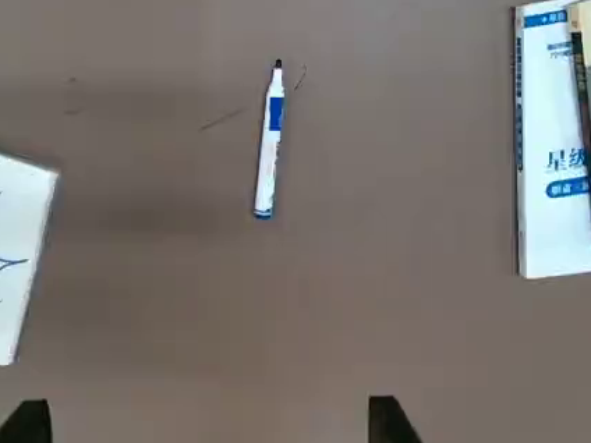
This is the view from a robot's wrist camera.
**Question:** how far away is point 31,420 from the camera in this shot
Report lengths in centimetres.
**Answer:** 12.4 centimetres

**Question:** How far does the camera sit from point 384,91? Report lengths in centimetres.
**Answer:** 46.3 centimetres

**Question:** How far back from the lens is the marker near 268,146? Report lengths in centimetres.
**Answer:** 46.0 centimetres

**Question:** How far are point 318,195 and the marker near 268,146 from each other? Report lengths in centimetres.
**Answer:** 6.6 centimetres

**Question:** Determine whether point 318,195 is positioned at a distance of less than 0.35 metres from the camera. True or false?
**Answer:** false

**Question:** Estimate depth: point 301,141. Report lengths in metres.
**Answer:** 0.472 metres

